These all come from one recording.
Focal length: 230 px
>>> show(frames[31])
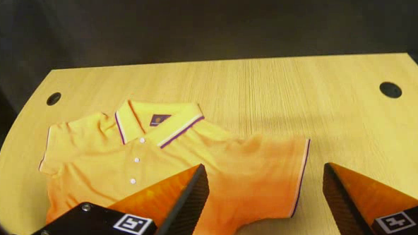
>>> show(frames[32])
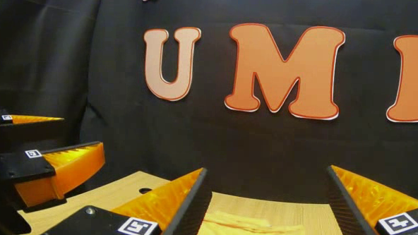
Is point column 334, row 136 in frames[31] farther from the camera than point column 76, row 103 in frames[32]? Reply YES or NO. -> NO
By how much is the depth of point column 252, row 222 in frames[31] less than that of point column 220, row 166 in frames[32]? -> 21.8 inches
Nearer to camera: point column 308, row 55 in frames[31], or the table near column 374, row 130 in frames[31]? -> The table near column 374, row 130 in frames[31]
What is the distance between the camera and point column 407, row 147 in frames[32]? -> Approximately 20.6 inches
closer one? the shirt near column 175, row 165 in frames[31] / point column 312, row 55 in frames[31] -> The shirt near column 175, row 165 in frames[31]
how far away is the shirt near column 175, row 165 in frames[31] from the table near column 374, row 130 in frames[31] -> Approximately 13.2 inches
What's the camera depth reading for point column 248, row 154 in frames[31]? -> Approximately 13.7 inches
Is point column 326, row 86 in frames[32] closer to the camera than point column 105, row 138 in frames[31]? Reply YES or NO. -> NO
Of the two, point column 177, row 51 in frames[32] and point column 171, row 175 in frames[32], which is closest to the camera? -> Point column 177, row 51 in frames[32]
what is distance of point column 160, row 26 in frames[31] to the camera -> Approximately 18.7 inches
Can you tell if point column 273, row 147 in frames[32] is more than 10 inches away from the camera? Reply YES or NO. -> YES
